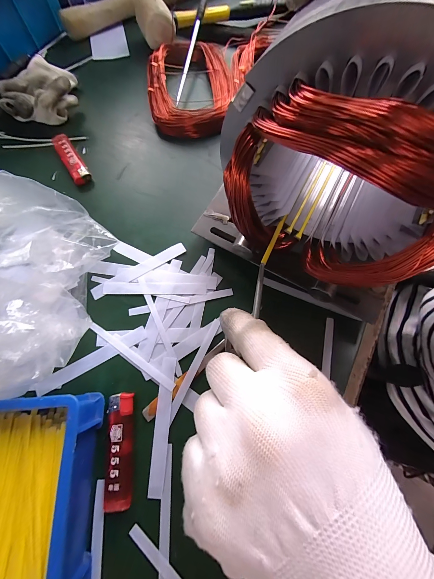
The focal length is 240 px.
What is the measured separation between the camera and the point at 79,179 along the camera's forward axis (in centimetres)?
28.4

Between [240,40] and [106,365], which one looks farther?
[240,40]

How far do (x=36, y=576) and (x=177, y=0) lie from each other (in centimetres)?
77.2

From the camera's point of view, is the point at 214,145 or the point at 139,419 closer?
the point at 139,419

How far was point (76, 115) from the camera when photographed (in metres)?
0.332

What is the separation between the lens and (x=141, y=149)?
31.9cm

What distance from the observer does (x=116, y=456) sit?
19.8 cm

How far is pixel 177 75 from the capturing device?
13.82 inches

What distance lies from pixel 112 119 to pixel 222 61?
0.182m

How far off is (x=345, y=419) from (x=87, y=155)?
385mm

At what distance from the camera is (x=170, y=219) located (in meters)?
0.282

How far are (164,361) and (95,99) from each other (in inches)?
15.61

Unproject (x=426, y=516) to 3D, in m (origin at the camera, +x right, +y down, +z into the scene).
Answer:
(0.727, 0.788, 0.878)

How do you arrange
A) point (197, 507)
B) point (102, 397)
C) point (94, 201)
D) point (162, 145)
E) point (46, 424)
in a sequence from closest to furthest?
point (197, 507) < point (46, 424) < point (102, 397) < point (94, 201) < point (162, 145)

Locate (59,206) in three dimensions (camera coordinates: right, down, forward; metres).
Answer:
(-0.153, -0.081, 0.225)

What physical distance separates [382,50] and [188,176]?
0.813 ft

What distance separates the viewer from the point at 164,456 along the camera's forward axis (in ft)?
0.686

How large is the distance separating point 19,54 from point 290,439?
1.842 feet

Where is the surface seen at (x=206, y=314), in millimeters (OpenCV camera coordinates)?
(-11, 25, 246)

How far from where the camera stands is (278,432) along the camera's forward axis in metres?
0.090

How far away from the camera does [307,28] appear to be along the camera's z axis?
92 mm

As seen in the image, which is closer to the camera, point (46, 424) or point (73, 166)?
point (46, 424)

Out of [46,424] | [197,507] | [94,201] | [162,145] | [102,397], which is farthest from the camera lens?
[162,145]
